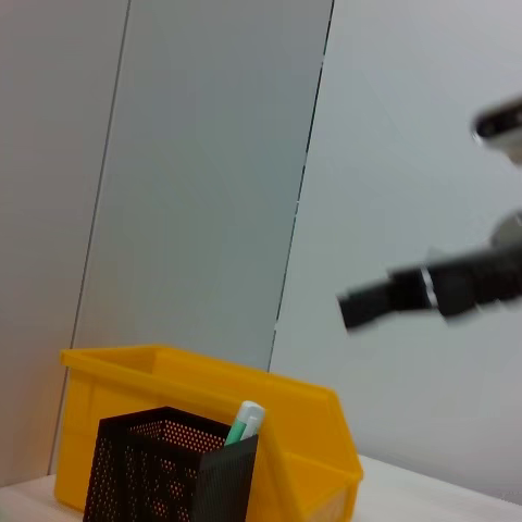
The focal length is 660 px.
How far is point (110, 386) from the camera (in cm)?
50.2
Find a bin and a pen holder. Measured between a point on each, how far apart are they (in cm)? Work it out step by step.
Bin: at (307, 475), depth ≈ 54.6 cm
Pen holder: at (162, 467), depth ≈ 36.2 cm
Gap in the image plane ≈ 12.2 cm
Depth gap = 54.6 - 36.2 = 18.4 cm
Distance = √(gap in the image plane² + depth gap²) = √(12.2² + 18.4²) = 22.1 cm
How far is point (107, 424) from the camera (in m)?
0.38
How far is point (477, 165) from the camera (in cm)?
82.9
